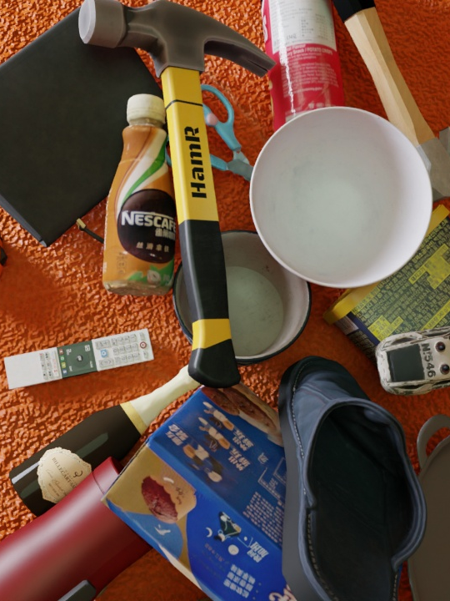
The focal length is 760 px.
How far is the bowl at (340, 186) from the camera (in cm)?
62.9
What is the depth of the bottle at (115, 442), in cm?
63.5
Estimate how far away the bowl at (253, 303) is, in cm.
65.5
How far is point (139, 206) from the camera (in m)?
0.61
